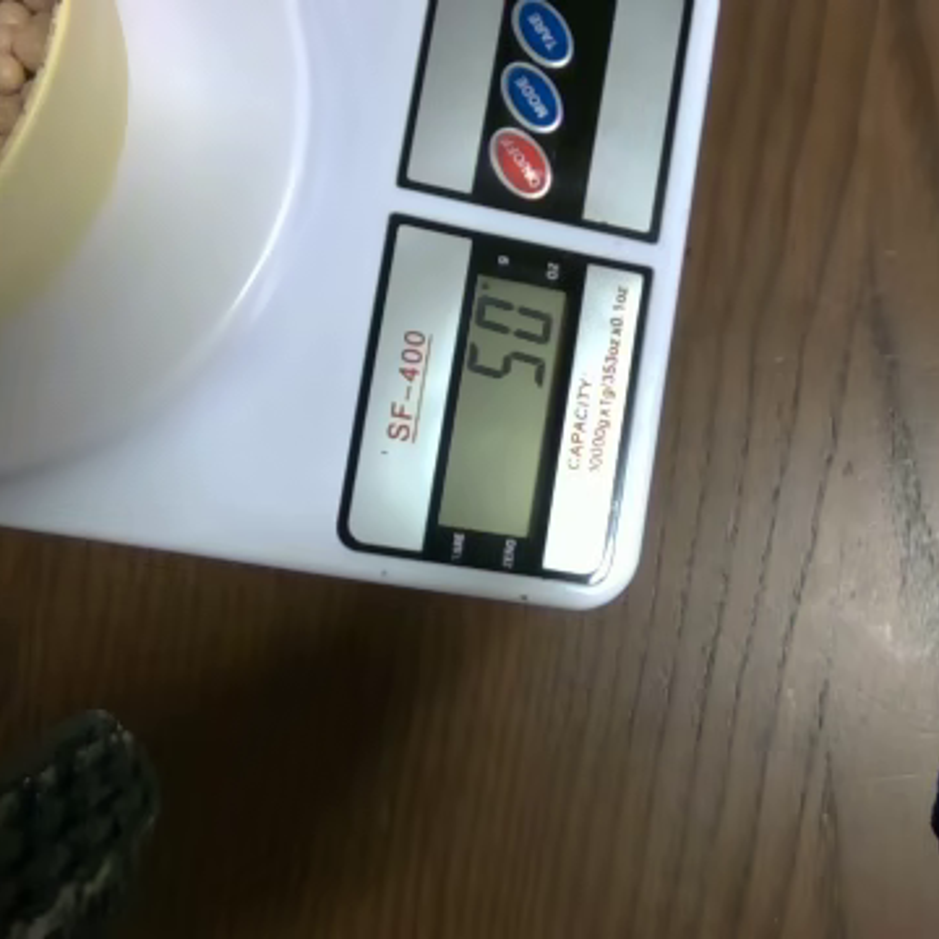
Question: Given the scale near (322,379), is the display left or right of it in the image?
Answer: right

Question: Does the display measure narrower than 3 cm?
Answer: yes

